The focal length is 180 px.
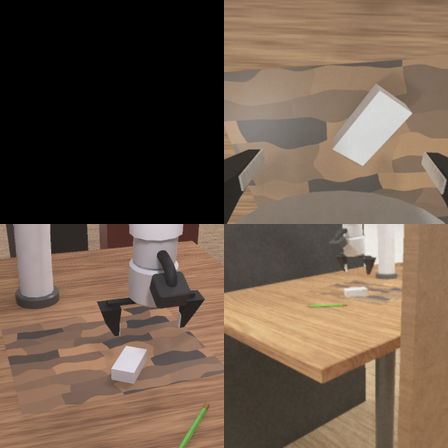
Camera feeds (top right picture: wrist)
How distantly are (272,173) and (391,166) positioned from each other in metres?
0.136

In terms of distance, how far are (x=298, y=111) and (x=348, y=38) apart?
0.081m

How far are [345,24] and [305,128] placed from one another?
103mm

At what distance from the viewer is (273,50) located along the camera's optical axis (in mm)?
154

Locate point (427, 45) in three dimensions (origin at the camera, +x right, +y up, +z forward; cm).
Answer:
(7.5, 5.5, 14.6)

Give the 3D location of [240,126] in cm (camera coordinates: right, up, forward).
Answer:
(-9.4, -1.5, 18.7)

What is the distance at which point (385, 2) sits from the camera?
0.134 meters

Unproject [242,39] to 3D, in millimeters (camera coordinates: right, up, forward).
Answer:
(-75, 59, 151)

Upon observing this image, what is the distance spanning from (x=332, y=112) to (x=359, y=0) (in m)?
0.096

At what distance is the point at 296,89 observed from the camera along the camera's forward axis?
0.548 ft

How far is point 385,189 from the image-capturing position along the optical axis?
217mm

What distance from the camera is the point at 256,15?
0.143m

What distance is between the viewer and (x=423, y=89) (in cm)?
16.1

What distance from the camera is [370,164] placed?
0.202 meters

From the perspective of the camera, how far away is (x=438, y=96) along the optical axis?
6.44 inches

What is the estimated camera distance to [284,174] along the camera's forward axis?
0.213 meters
